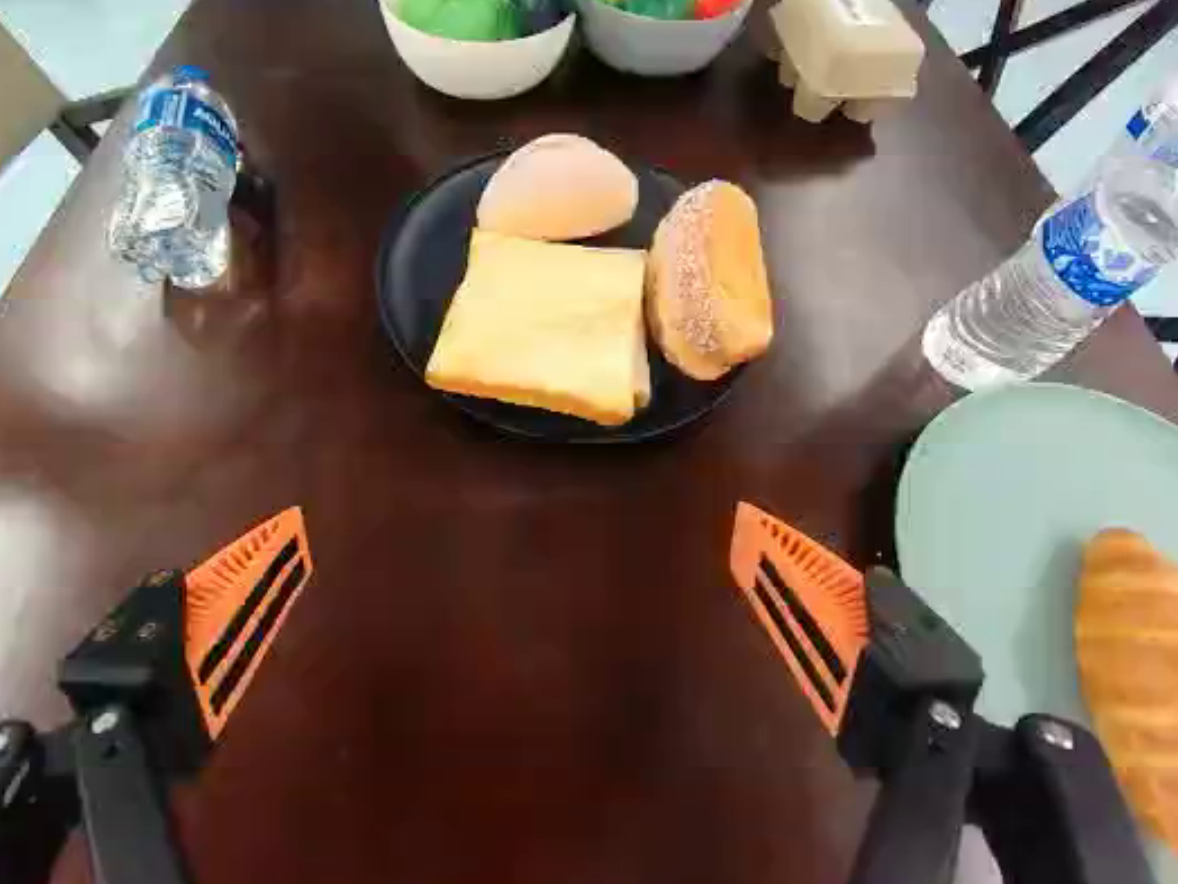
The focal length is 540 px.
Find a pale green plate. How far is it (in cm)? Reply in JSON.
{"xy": [992, 509], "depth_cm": 29.0}
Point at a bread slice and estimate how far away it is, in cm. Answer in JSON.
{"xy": [540, 313], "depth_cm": 30.1}
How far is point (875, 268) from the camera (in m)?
0.387
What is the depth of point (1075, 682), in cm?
24.9
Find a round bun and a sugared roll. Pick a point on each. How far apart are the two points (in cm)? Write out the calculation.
Round bun: at (558, 190), depth ≈ 34.5 cm
Sugared roll: at (711, 277), depth ≈ 29.7 cm
Gap across the image ≈ 10.5 cm
Depth gap = 34.5 - 29.7 = 4.8 cm
Straight-line distance = sqrt(gap across the image^2 + depth gap^2) = sqrt(10.5^2 + 4.8^2) = 11.5 cm
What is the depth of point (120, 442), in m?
0.292
